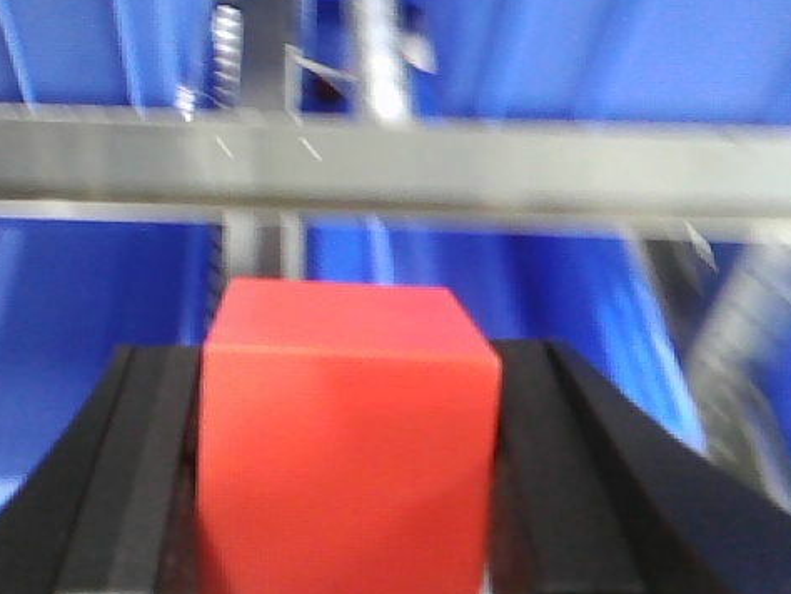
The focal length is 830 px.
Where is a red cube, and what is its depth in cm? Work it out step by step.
Position in the image: (352, 394)
Opposite edges: (201, 439), (492, 452)
Size in the image = sqrt((492 - 201)^2 + (452 - 439)^2) = 291 px
Physical size ≈ 3.5 cm
Distance from the camera = focal length * physical size / size in the image = 830 * 3.5 / 291 = 10.0 cm
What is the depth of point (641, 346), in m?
0.853
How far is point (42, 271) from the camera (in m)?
1.140
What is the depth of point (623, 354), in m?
0.842
